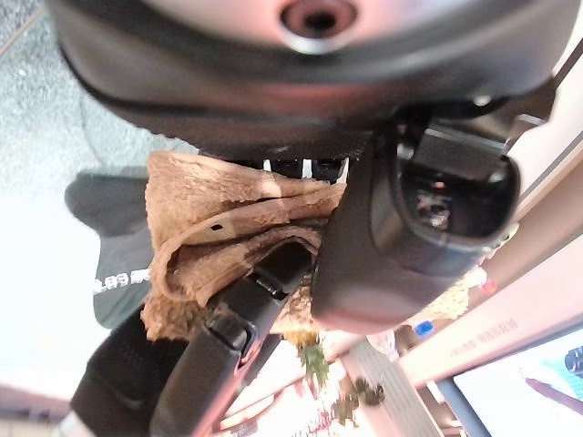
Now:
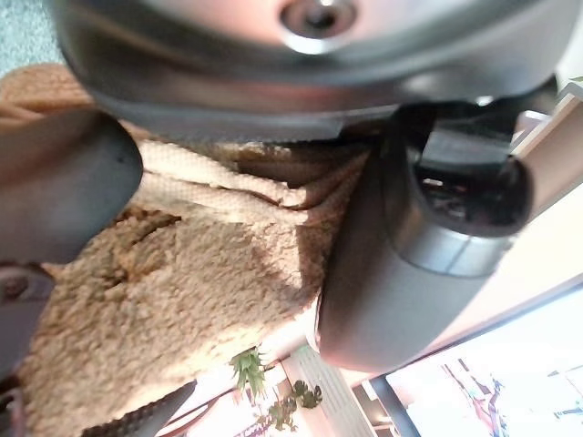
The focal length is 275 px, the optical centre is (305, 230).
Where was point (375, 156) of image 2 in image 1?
on the gripper
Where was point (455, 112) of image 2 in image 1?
on the gripper
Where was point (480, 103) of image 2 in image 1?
on the gripper
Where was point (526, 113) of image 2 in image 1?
on the gripper
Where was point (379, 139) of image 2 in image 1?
on the gripper
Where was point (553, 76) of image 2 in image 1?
on the gripper
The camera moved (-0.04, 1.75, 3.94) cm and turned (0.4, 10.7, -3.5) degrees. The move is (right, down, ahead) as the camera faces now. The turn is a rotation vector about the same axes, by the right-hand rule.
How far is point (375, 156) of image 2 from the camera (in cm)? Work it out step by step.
In image 1: it moves with the camera, so can't triangulate
Estimated depth ≈ 6.9 cm
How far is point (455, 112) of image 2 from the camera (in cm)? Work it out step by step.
In image 1: it moves with the camera, so can't triangulate
Estimated depth ≈ 5.4 cm
